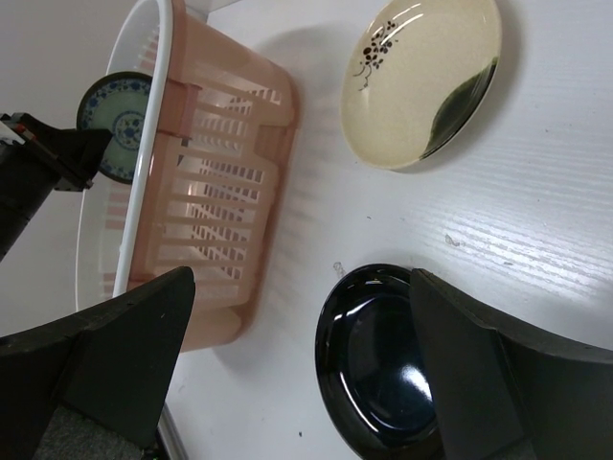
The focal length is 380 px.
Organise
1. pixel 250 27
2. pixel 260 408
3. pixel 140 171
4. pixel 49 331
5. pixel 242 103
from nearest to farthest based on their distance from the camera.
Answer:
pixel 49 331, pixel 140 171, pixel 242 103, pixel 260 408, pixel 250 27

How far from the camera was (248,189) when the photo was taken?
1.333 feet

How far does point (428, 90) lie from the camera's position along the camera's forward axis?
0.969 ft

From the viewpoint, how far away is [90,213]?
0.572m

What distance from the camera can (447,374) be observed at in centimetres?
10.5

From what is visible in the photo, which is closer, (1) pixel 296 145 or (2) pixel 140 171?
(2) pixel 140 171

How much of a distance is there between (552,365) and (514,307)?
191mm

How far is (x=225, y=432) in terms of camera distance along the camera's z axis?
489mm

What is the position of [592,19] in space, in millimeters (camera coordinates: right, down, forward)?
(159, -119, 213)

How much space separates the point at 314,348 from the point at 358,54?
283mm

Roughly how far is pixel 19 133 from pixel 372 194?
35.6 cm

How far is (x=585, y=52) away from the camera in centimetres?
21.4

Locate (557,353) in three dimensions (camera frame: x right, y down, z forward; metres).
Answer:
(0.043, 0.022, 0.066)

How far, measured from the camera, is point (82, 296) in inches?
20.45

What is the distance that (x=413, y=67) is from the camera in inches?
12.21

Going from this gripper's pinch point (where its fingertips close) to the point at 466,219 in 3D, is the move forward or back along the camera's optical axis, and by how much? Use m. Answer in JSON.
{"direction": "forward", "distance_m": 0.111}

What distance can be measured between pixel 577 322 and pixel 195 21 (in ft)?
1.225

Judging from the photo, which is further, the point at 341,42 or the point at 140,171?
the point at 341,42

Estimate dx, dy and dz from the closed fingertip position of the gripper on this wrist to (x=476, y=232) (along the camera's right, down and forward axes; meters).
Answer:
(0.115, -0.016, 0.104)

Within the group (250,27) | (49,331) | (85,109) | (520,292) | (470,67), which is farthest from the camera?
(250,27)

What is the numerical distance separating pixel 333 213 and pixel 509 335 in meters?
0.294

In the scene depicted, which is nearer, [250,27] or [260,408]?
[260,408]

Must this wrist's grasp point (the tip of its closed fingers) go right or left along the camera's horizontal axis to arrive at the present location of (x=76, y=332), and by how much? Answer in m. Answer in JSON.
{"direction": "left", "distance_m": 0.046}

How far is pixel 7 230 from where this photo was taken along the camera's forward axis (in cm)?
37.9

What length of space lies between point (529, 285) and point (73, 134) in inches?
19.17

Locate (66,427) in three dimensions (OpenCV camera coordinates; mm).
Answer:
(-50, 40, 74)

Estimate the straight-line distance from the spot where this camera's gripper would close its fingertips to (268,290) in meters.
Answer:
0.305
